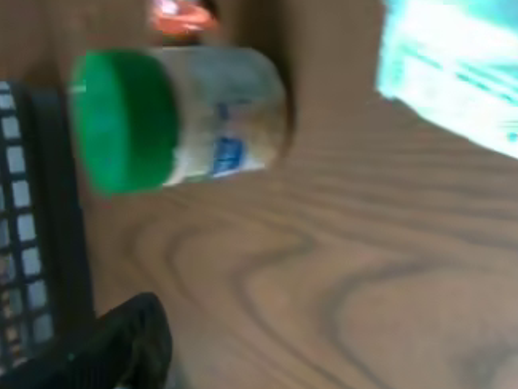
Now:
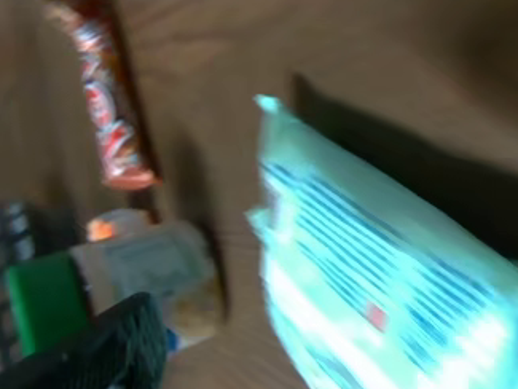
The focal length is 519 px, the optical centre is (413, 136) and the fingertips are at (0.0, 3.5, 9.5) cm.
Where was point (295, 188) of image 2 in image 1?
out of view
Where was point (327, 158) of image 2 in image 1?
out of view
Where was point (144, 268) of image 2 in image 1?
[223, 72]
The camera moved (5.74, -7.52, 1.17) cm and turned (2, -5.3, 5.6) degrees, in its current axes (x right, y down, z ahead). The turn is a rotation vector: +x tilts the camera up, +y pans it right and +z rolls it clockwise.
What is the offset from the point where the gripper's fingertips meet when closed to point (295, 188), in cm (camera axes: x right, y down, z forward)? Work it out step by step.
Match in image 1: out of view, so can't triangulate
Estimated depth ~ 15.0 cm
Right of the camera = (x - centre x) * depth / focal length = (295 - 413) * 15.0 / 519 = -3.4 cm
Down from the camera = (y - centre y) * depth / focal length = (188 - 136) * 15.0 / 519 = 1.5 cm
Offset = (right, down, depth) - fingertips = (-3.4, 1.5, 15.0) - (0.0, 3.5, 9.5) = (-3.4, -2.0, 5.5) cm
Between the fingers? no
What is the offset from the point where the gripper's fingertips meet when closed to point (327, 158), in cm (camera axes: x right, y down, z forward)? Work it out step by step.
Match in image 1: out of view, so can't triangulate
Estimated depth ~ 14.4 cm
Right of the camera = (x - centre x) * depth / focal length = (327 - 413) * 14.4 / 519 = -2.4 cm
Down from the camera = (y - centre y) * depth / focal length = (158 - 136) * 14.4 / 519 = 0.6 cm
Offset = (right, down, depth) - fingertips = (-2.4, 0.6, 14.4) - (0.0, 3.5, 9.5) = (-2.4, -2.9, 4.9) cm
Between the fingers? no
